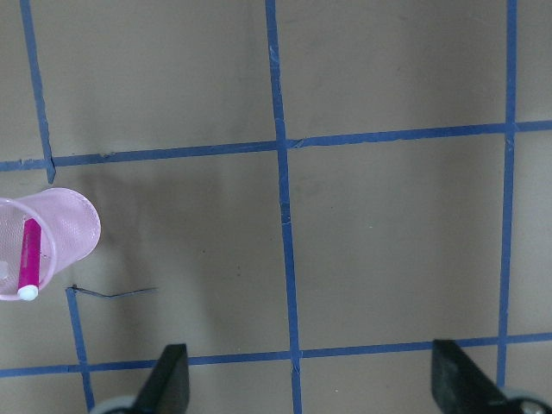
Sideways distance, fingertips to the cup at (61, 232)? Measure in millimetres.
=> left by 204 mm
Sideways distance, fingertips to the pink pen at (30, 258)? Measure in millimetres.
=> left by 229 mm
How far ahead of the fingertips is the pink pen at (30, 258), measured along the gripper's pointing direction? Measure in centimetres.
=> approximately 19.0 cm
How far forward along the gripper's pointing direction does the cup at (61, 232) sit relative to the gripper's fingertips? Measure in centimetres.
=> approximately 19.8 cm
